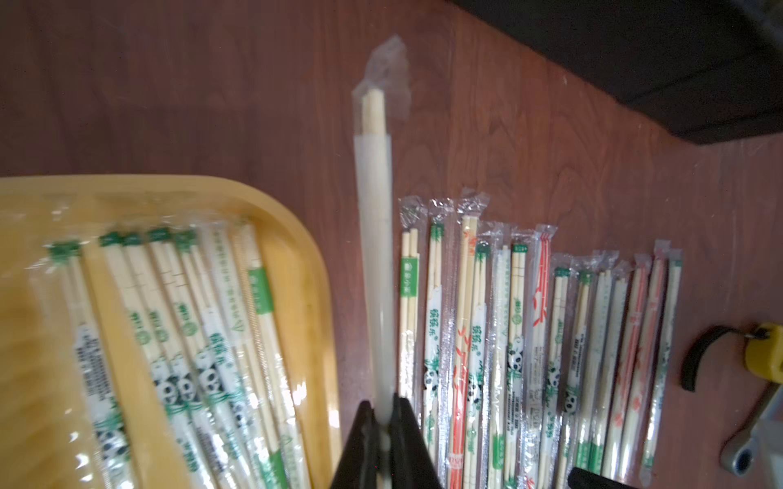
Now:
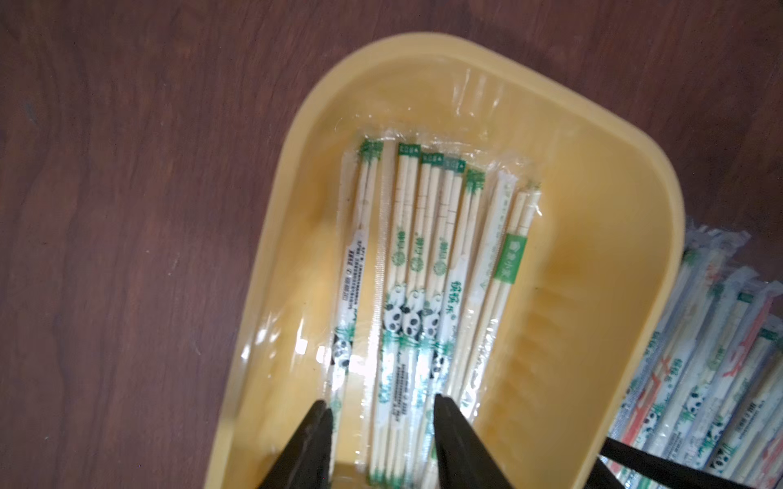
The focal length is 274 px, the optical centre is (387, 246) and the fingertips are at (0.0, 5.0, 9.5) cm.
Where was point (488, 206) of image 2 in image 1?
[206, 257]
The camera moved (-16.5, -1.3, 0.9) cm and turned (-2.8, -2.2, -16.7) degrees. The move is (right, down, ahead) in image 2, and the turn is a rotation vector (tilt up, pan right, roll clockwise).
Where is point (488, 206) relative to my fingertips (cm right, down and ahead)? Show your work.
In image 1: (206, 257)
Lens distortion: small
With the camera's turn undone = (206, 257) rotated by (2.8, 2.2, 16.7) degrees = (226, 194)
Parallax in x = 226 - 488 = -262 px
Pixels from centre = 226 - 387 = -161 px
Depth = (focal length * move right - pixels from centre * move ahead) / parallax = (274 * (-16.5) - (-161) * 0.9) / (-262) = (-4521 - (-144.9)) / (-262) = -4376.1 / (-262) = 16.7 cm
Right of the camera = (x - centre x) * depth / focal length = (488 - 387) * 16.7 / 274 = 6.2 cm
Down from the camera = (y - centre y) * depth / focal length = (206 - 246) * 16.7 / 274 = -2.4 cm
Offset = (right, down, depth) - fingertips = (6.2, -2.4, 16.7) - (0.0, 5.0, 9.5) = (6.2, -7.4, 7.2) cm
If I closed now, would that point be between the fingertips? no
